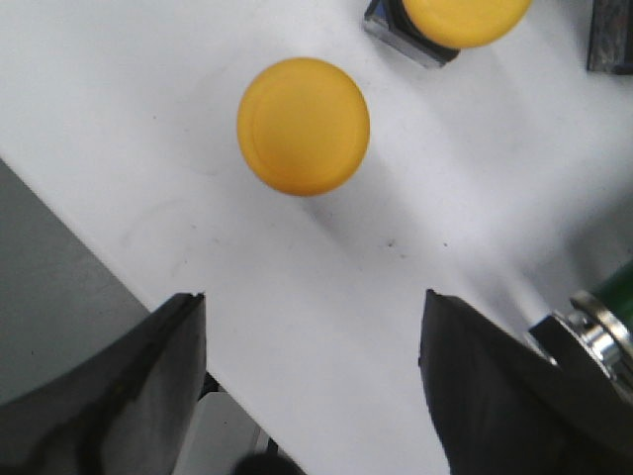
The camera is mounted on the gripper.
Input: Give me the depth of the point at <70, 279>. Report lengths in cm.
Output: The depth is 98.5 centimeters.
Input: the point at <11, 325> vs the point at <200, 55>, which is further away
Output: The point at <11, 325>, I'd say.
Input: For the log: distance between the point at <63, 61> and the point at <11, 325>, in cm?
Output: Close to 98.6 centimeters.
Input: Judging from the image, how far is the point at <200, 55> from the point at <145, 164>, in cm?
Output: About 5.2 centimeters.
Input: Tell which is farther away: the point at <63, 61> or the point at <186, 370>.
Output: It would be the point at <63, 61>.
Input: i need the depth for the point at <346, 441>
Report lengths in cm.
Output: That's 24.3 centimeters.
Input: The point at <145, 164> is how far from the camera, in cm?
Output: It's roughly 21.0 centimeters from the lens.
